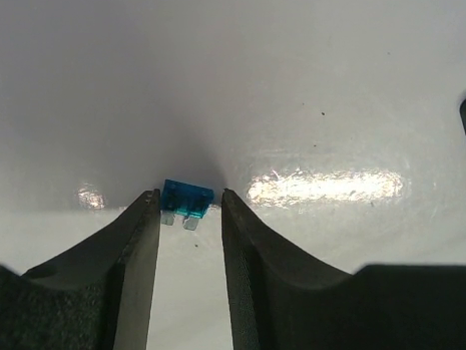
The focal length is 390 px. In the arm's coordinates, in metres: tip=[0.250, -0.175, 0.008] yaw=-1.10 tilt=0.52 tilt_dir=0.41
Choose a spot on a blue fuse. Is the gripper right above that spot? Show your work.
Blue fuse: pixel (188, 201)
Where the gripper would land: (174, 194)
Offset right in the picture ≈ 0.006 m
Offset up in the picture ≈ -0.002 m
Picture right, in the arm's axes = (cos(yaw), sin(yaw)) = (cos(-1.10), sin(-1.10)) = (0.454, -0.891)
Picture up, in the arm's axes = (-sin(yaw), cos(yaw)) = (0.891, 0.454)
Move = offset right × picture right + offset up × picture up = 0.006 × (0.454, -0.891) + (-0.002) × (0.891, 0.454) = (0.001, -0.006) m
Target = tip + move = (0.250, -0.175) + (0.001, -0.006) = (0.251, -0.181) m
Length of the move = √(0.001² + (-0.006)²) = 0.006 m
Lined up (within 0.02 m)? 0.006 < 0.02, so yes
